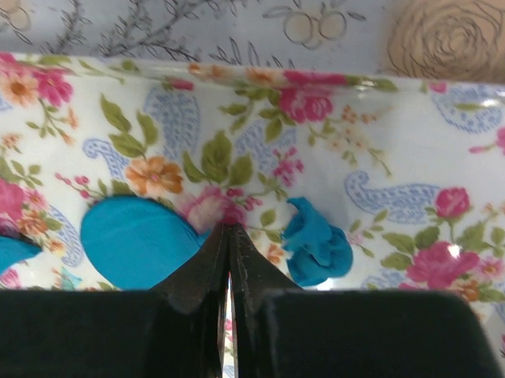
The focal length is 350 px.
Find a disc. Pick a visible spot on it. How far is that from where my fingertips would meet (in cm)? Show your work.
Where the fingertips would meet: at (229, 231), depth: about 14.9 cm
Disc: at (313, 243), depth: about 12.8 cm
Ahead = object depth - fingertip depth = 12.8 - 14.9 = -2.1 cm
Right of the fingertips: about 3.1 cm
Down from the fingertips: about 0.2 cm
Distance = sqrt(ahead^2 + right^2 + down^2) = sqrt((-2.1)^2 + 3.1^2 + 0.2^2) = 3.7 cm
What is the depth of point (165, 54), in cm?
12.4
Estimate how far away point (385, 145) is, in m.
0.12
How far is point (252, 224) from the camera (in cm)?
15.0
